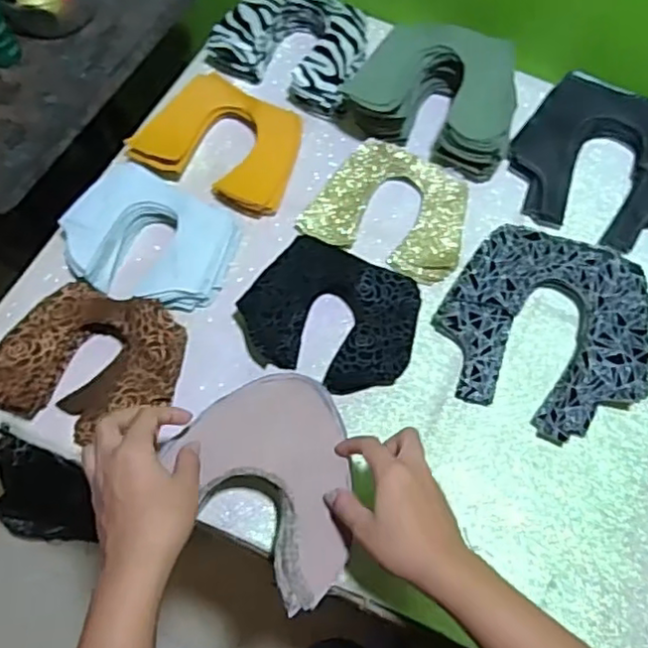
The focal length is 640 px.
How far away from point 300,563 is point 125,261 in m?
0.34

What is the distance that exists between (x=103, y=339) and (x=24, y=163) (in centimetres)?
24.3

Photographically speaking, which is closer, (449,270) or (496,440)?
(496,440)

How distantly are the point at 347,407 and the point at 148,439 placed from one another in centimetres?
19.4

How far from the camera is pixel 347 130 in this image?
72.6 cm

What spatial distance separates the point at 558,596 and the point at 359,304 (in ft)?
1.02

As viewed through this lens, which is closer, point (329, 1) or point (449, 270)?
point (449, 270)

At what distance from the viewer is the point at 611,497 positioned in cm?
54.2

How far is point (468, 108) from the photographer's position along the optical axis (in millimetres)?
654

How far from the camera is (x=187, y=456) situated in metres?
0.49

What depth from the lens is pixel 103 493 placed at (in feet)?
1.44

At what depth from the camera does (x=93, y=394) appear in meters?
0.61

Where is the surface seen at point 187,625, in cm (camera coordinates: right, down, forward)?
(-26.9, 60.0, 128.6)

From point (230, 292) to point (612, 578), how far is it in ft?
1.44

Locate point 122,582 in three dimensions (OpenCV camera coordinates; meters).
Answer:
(-0.121, 0.156, 0.396)

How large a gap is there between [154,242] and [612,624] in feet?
1.82

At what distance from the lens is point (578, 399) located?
55.9 cm

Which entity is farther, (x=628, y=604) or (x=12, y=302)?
(x=12, y=302)

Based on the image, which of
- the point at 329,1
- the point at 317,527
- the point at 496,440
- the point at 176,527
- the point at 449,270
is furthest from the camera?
the point at 329,1

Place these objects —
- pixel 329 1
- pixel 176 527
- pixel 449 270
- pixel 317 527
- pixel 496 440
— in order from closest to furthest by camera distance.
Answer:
pixel 176 527
pixel 317 527
pixel 496 440
pixel 449 270
pixel 329 1

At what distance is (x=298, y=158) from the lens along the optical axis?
0.71 meters

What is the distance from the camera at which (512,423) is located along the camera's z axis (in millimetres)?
571

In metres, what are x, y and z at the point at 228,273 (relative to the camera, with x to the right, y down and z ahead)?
(-0.094, -0.050, 0.655)
